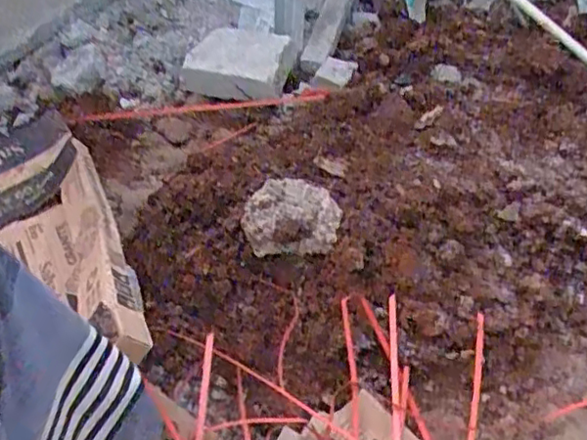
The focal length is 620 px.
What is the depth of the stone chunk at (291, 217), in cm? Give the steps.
Edges: (241, 217), (341, 217)
Actual span ≈ 14.5 cm
Span in the image = 341 - 241 = 100 px
Depth = focal length * actual span / span in the image = 620 * 14.5 / 100 = 89.9 cm
